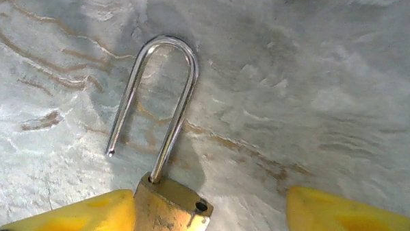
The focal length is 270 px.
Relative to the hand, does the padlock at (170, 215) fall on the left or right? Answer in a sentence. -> Horizontally, the padlock at (170, 215) is offset from the gripper to the left.
